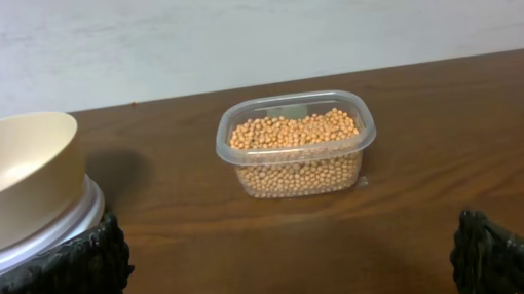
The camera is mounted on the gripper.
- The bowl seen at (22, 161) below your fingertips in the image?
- no
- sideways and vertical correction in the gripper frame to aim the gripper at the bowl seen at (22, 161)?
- left by 299 mm and down by 116 mm
